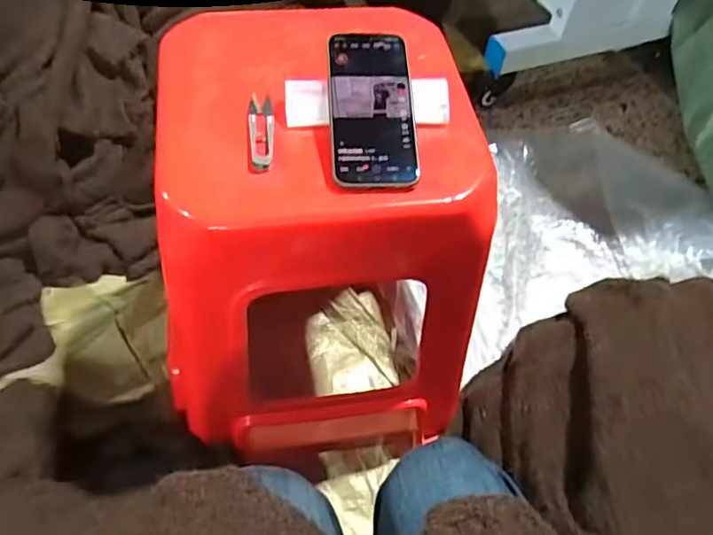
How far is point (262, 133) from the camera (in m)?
0.533
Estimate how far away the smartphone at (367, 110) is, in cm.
52.8
